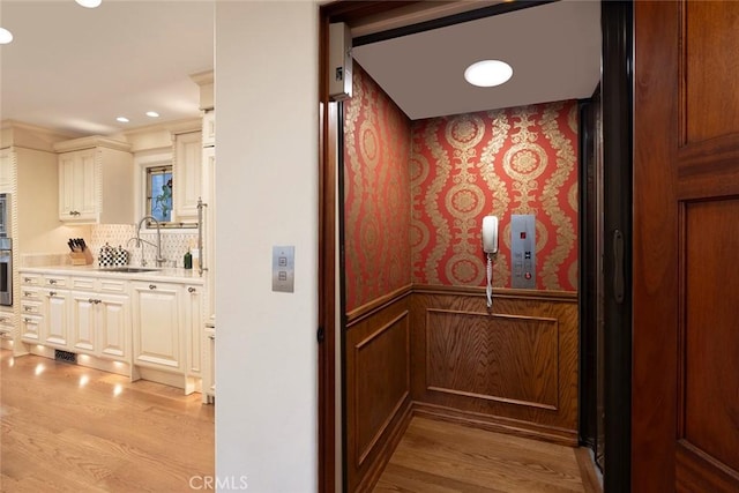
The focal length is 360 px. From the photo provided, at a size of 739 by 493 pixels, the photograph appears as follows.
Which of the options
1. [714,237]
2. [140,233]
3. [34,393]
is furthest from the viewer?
[140,233]

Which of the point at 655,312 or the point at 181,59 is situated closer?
the point at 655,312

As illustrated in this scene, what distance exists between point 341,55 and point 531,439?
7.98 feet

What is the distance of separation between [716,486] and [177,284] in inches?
123

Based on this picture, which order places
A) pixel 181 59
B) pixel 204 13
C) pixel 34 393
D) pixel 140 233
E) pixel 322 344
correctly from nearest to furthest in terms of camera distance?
pixel 322 344 → pixel 204 13 → pixel 181 59 → pixel 34 393 → pixel 140 233

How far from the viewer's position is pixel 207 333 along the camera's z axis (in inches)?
107

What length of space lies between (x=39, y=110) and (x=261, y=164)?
141 inches

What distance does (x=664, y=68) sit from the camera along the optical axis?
868mm

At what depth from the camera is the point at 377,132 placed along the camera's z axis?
2047 millimetres

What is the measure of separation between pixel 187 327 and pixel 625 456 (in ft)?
9.36

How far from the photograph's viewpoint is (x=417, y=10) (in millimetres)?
1146

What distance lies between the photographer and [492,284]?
2439 mm

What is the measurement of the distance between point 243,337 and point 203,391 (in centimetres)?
190

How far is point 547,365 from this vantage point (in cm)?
231

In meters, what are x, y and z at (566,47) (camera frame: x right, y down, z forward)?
(0.88, -0.89, 1.61)

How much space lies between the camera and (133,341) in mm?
3092

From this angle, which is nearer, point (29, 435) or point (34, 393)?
point (29, 435)

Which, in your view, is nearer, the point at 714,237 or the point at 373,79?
the point at 714,237

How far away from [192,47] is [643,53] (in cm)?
238

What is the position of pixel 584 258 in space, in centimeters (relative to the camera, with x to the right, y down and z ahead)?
(131, 7, 220)

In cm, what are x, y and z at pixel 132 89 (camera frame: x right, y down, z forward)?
(-189, -125, 287)

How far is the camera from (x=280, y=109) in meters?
1.19

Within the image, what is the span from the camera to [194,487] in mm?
1797
